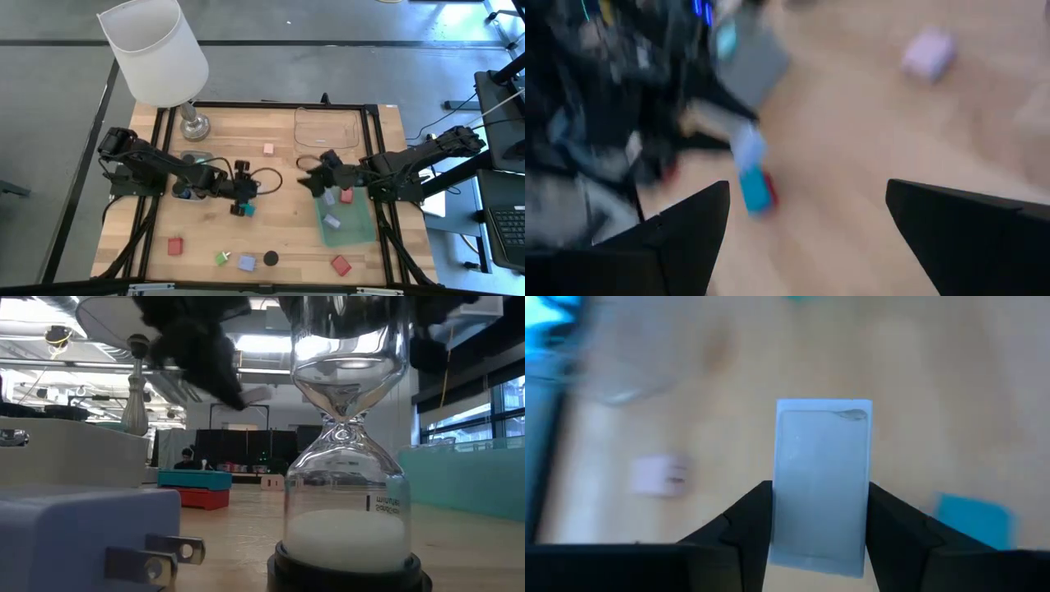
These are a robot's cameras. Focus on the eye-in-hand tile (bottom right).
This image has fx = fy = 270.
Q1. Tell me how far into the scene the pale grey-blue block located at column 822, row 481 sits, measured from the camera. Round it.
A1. About 4 inches from the camera.

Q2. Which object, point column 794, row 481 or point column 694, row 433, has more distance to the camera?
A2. Point column 694, row 433.

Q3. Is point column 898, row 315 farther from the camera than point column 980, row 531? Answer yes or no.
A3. yes

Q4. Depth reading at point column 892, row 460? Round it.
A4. Roughly 8 inches from the viewpoint.

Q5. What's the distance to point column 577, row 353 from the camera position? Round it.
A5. Approximately 17 inches.

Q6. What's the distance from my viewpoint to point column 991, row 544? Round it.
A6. Close to 5 inches.

